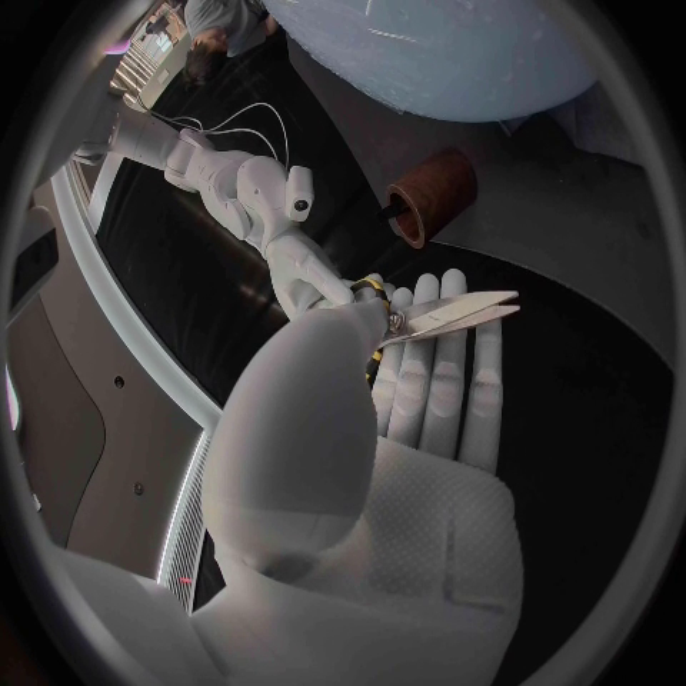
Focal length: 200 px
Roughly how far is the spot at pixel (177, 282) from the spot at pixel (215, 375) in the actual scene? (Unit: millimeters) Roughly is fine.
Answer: Approx. 591 mm
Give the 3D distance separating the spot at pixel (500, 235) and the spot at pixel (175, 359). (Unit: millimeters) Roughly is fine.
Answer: Approx. 1764 mm
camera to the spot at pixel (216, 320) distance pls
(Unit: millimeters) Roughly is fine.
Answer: Approx. 1091 mm
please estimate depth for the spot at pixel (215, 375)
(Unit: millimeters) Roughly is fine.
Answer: Approx. 1229 mm
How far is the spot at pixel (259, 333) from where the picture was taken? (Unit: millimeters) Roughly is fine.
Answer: Approx. 1182 mm
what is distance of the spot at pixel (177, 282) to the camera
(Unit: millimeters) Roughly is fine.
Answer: Approx. 940 mm
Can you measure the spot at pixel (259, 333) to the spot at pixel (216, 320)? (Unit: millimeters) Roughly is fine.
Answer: Approx. 302 mm
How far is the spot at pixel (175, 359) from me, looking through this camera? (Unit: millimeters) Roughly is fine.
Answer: Approx. 1110 mm
